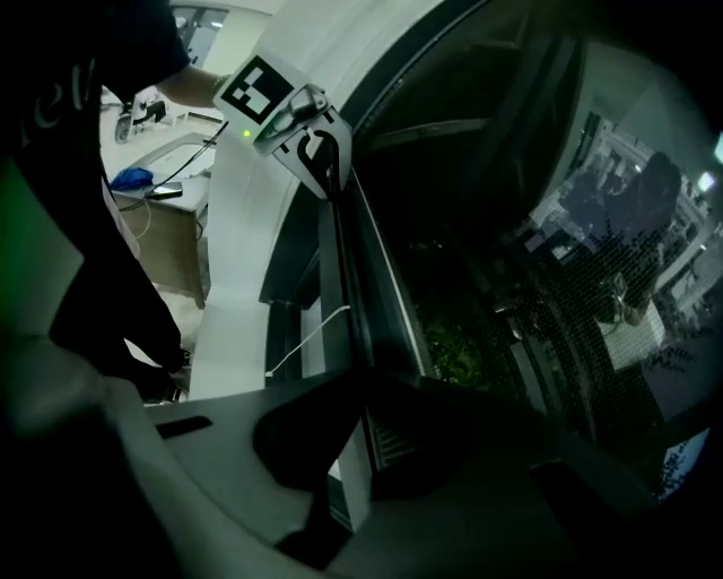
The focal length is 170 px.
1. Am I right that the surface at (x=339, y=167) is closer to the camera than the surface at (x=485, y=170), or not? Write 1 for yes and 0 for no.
1
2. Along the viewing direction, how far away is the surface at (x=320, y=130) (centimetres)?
~16.7cm
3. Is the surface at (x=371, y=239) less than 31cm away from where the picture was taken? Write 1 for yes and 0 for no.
1
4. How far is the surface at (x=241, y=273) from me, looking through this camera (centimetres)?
~61.1cm
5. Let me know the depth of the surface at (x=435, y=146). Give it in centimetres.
~30.2cm
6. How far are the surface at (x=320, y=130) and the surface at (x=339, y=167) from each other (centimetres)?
~5.5cm
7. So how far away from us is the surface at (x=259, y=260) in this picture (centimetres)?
~58.1cm
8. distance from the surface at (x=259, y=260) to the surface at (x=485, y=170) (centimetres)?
~77.2cm
